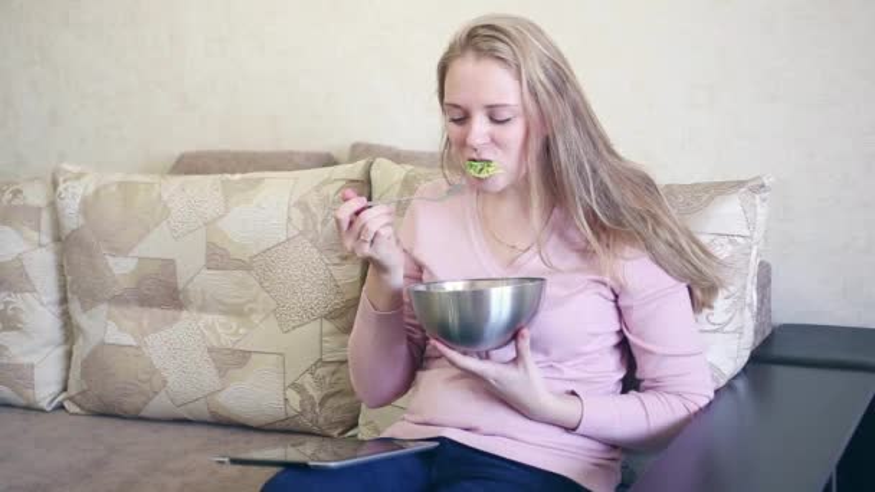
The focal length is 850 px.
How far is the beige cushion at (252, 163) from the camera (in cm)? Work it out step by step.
Edge pixels: (174, 162), (337, 162)
Physical span ~ 38.2 cm
Apparent span = 337 - 174 = 163 px
Depth = focal length * physical span / apparent span = 850 * 38.2 / 163 = 199.2 cm
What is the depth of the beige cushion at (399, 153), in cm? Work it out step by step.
Edge pixels: (349, 151), (439, 158)
Physical span ~ 19.1 cm
Apparent span = sqrt((439 - 349)**2 + (158 - 151)**2) = 90 px
Depth = focal length * physical span / apparent span = 850 * 19.1 / 90 = 180.4 cm
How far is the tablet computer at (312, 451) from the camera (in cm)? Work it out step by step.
Edge pixels: (213, 460), (437, 443)
Physical span ~ 28.3 cm
Apparent span = sqrt((437 - 213)**2 + (460 - 443)**2) = 225 px
Depth = focal length * physical span / apparent span = 850 * 28.3 / 225 = 106.9 cm
